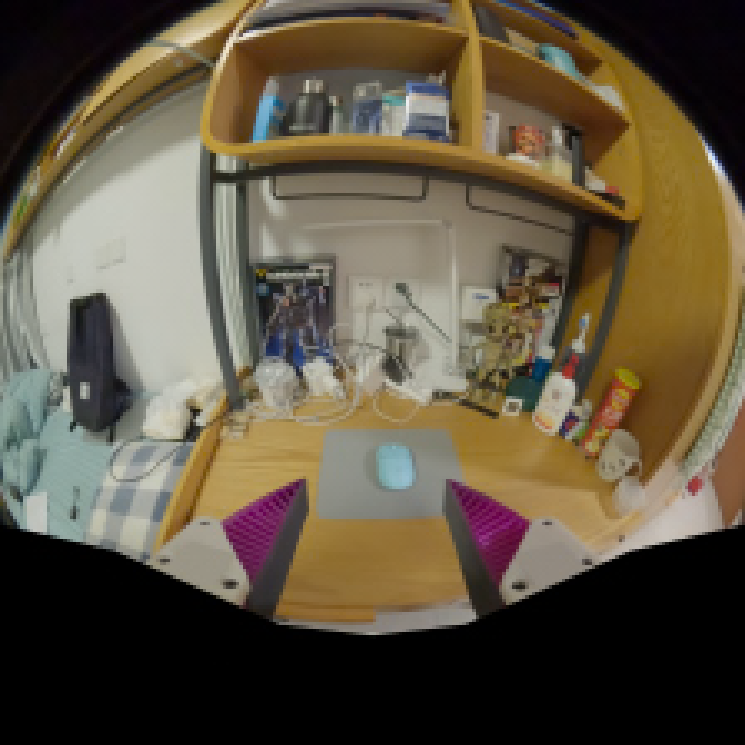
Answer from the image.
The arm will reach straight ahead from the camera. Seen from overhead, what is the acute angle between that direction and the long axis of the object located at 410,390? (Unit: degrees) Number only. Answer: 56
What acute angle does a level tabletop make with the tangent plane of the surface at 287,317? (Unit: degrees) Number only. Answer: 89
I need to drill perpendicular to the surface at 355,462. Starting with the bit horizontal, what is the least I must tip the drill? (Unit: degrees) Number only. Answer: 89
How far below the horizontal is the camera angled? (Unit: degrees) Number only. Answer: 34
